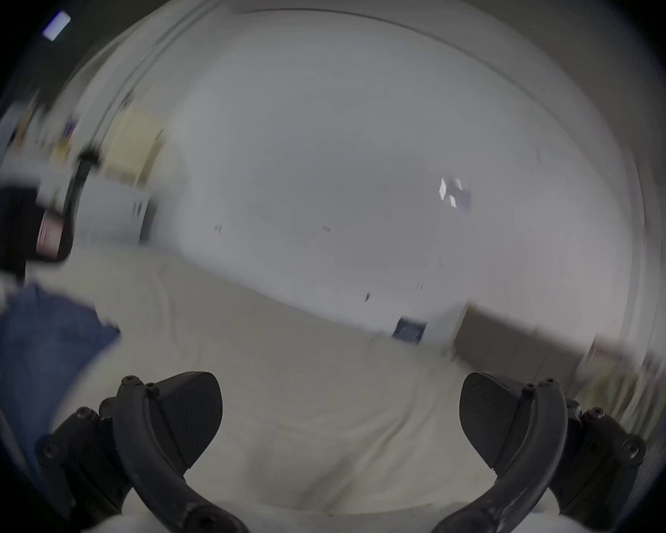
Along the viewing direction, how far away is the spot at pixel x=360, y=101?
About 113.6 centimetres.
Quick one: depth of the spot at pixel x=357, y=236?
Estimated at 116.7 centimetres.
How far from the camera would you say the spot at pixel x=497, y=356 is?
The camera is 67.4 centimetres from the spot at pixel x=497, y=356.
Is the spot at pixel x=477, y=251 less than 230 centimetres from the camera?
Yes.
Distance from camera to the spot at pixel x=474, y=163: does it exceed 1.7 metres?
No.
